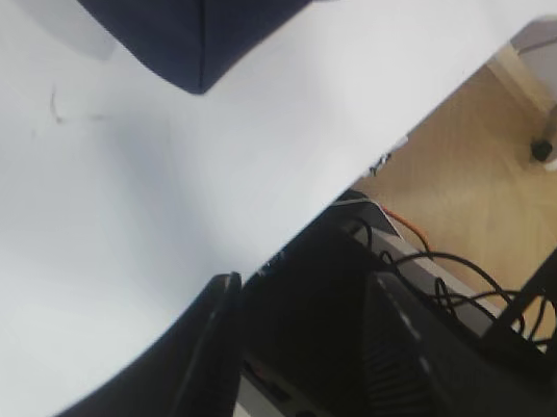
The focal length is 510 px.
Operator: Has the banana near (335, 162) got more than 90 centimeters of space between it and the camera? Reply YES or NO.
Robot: I'd need a view that shows the banana, and this one doesn't.
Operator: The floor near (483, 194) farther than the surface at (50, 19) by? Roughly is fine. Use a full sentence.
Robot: The extra depth of the floor near (483, 194) over the surface at (50, 19) is 104 centimeters.
